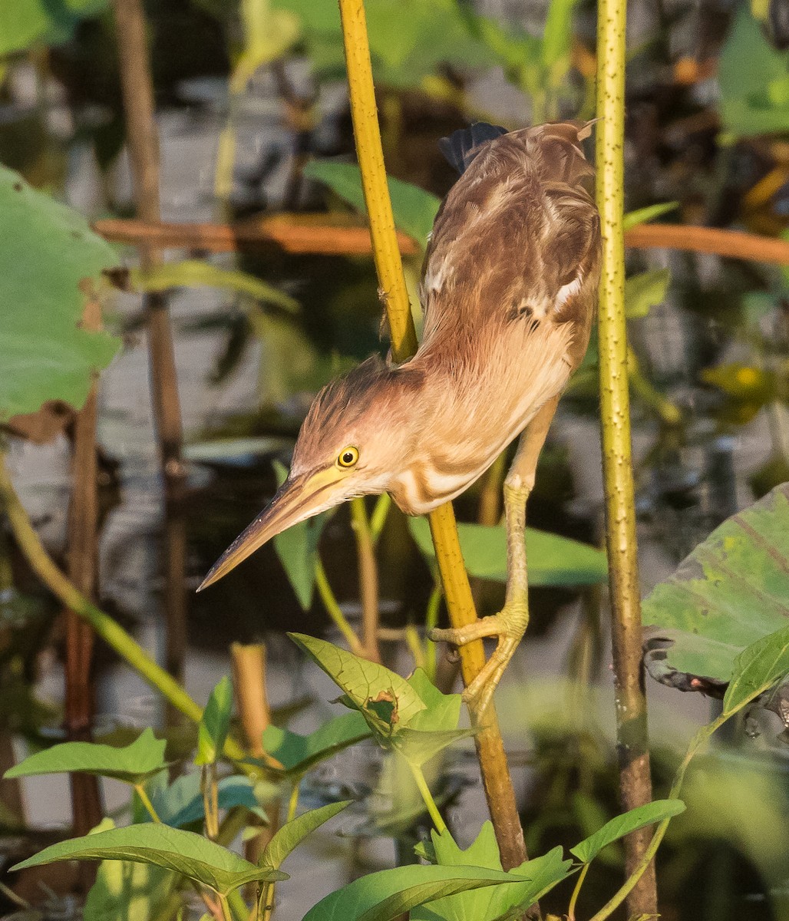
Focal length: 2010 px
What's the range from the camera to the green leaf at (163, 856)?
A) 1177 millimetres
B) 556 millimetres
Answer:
B
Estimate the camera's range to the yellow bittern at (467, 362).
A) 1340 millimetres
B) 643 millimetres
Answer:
B
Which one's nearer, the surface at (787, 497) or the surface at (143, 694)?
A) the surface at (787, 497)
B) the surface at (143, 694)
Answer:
A
